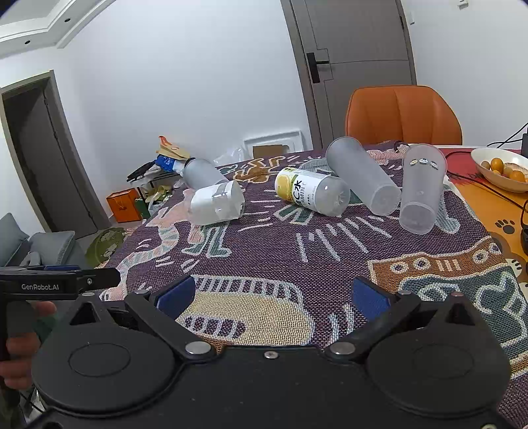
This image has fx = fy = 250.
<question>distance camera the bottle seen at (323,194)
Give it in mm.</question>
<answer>Roughly 360 mm.</answer>
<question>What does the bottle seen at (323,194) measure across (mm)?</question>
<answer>Roughly 57 mm.</answer>
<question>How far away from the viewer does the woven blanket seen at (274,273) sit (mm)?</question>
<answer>Roughly 310 mm.</answer>
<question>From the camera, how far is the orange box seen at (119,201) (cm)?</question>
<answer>Roughly 225.2 cm.</answer>
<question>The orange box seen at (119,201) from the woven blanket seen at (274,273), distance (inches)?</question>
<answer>Roughly 99.5 in.</answer>
